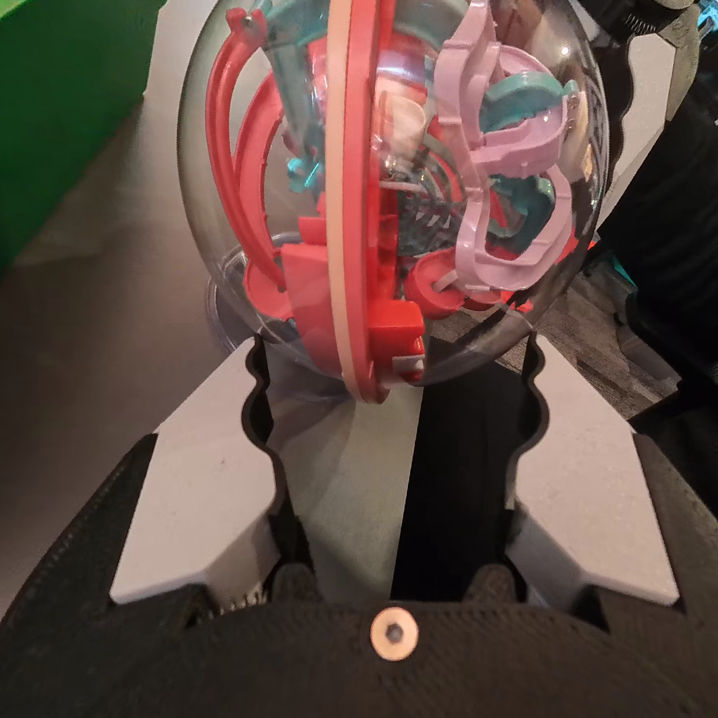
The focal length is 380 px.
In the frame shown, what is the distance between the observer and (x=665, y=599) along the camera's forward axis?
0.167ft

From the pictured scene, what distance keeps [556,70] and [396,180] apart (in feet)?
0.180

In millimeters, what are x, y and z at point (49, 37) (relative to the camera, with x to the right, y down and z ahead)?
(-89, -94, 125)

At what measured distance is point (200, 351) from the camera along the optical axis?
0.190 metres

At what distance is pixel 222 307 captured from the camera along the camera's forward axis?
0.677 feet

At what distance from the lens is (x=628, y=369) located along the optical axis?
6.733ft

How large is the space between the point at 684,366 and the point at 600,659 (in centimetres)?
40.4

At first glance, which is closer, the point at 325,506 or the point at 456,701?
the point at 456,701

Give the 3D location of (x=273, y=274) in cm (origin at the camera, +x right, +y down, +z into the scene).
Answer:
(-2.2, -2.3, 10.8)

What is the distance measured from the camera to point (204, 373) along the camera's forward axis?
187 mm

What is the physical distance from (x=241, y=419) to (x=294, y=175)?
61 millimetres

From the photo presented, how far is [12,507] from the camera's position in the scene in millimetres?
136

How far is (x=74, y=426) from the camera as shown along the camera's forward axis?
15.5cm

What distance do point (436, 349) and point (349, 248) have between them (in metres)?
0.044

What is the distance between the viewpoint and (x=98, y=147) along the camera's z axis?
21.1cm

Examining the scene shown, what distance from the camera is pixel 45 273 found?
17.6 cm

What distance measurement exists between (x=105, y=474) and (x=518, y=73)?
185 millimetres

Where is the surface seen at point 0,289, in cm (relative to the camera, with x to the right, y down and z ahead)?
(-13.9, -2.6, 16.6)

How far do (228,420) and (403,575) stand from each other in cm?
14.3
